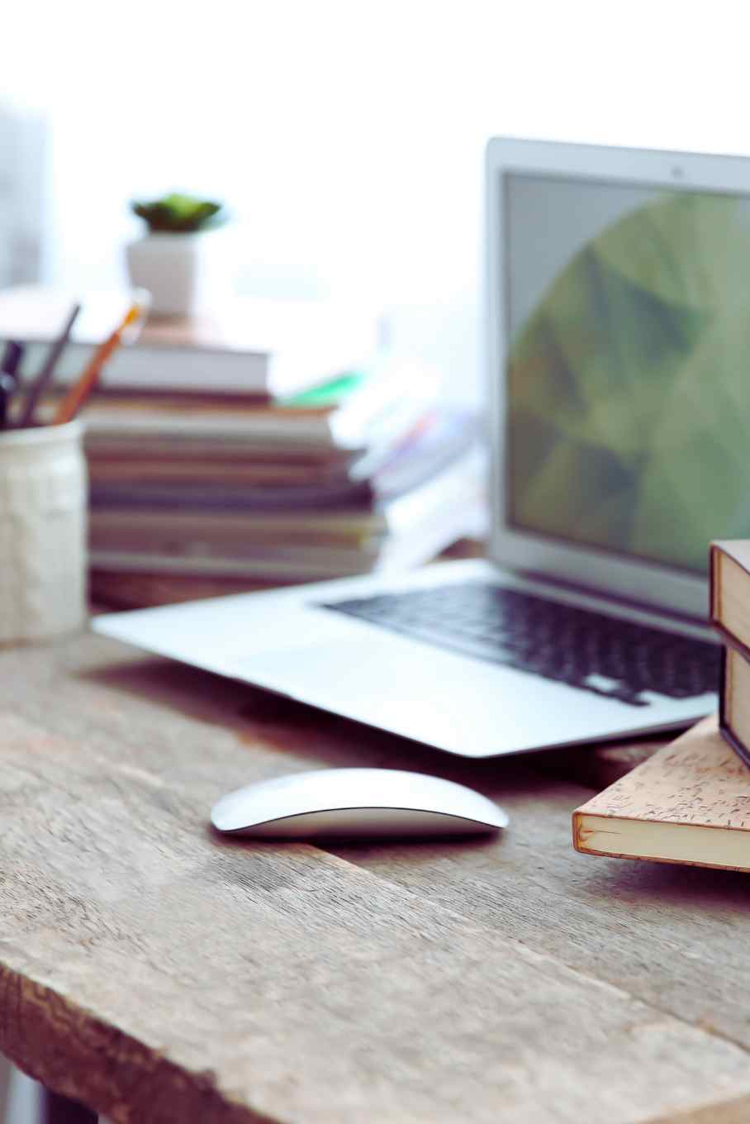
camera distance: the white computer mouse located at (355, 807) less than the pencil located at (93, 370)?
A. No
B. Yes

B

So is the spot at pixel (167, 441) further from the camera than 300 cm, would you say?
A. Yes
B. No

B

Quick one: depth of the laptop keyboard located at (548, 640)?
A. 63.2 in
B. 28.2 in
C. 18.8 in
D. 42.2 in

D

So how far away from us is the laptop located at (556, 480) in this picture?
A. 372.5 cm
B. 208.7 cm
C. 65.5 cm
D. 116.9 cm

D

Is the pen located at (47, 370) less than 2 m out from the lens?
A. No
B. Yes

B

